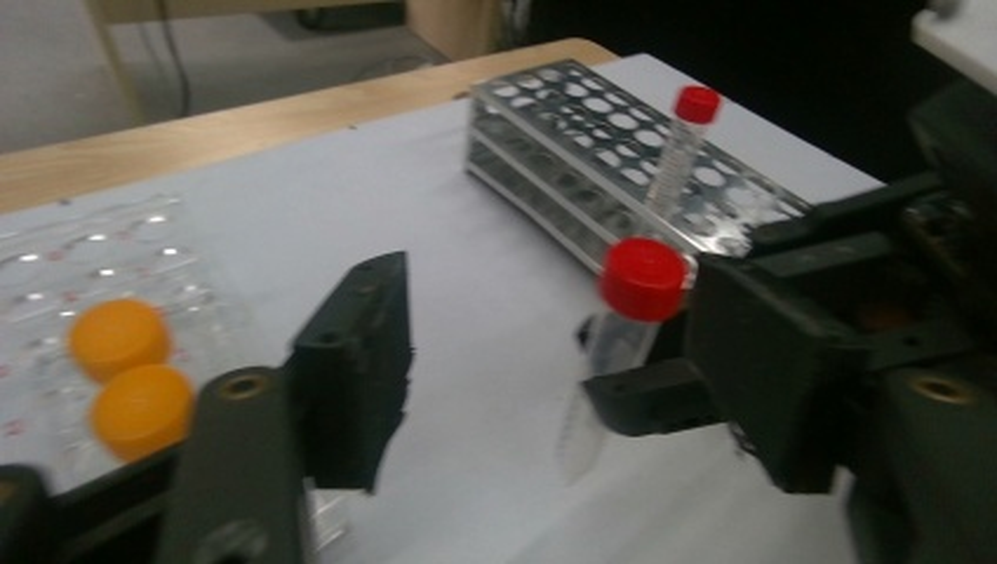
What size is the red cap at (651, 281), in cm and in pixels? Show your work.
Actual size ≈ 1.9 cm
Edge pixels: (604, 271), (680, 287)
Apparent size = √((680 - 604)² + (287 - 271)²) = 78 px
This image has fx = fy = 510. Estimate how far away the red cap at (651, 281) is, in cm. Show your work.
Distance from the camera = focal length × actual size / apparent size = 510 × 1.9 / 78 = 12.4 cm
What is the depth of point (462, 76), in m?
0.55
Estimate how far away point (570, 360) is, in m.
0.29
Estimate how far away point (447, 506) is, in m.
0.23
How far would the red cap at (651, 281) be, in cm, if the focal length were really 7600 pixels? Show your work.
Distance from the camera = focal length × actual size / apparent size = 7600 × 1.9 / 78 = 185.1 cm
